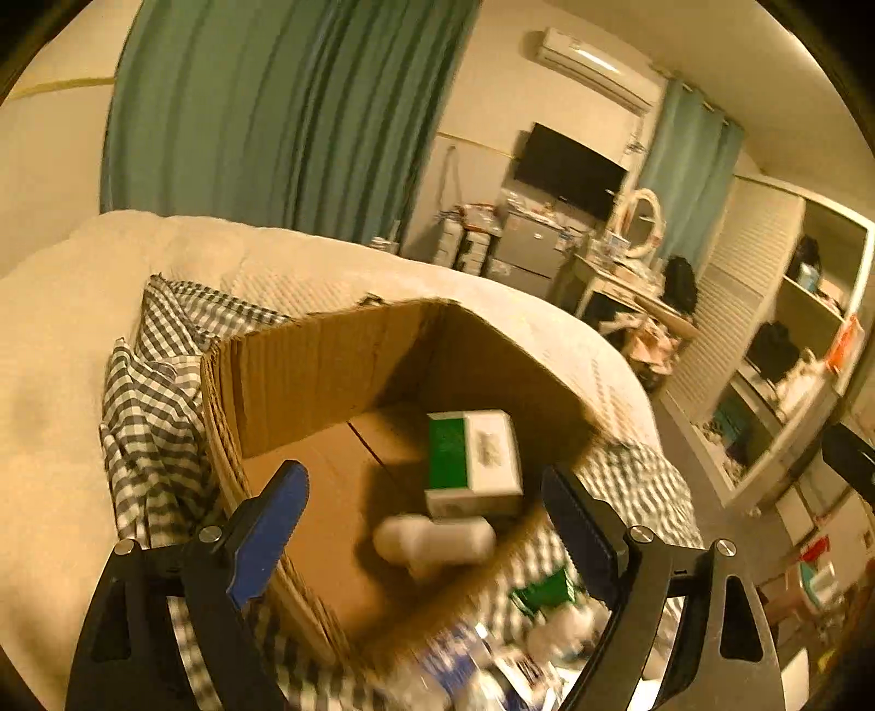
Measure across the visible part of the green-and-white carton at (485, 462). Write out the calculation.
True size ≈ 7.6 cm
Edge pixels: (429, 465), (518, 461)
Apparent size = sqrt((518 - 429)^2 + (465 - 461)^2) = 89 px
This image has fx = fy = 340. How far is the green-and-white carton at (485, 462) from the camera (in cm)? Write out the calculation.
Depth = focal length * true size / apparent size = 340 * 7.6 / 89 = 29.0 cm
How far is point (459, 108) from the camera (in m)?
1.656
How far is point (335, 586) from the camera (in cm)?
23.6
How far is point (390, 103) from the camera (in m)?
1.684
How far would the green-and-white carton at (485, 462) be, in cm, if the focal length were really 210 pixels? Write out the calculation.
Depth = focal length * true size / apparent size = 210 * 7.6 / 89 = 17.9 cm
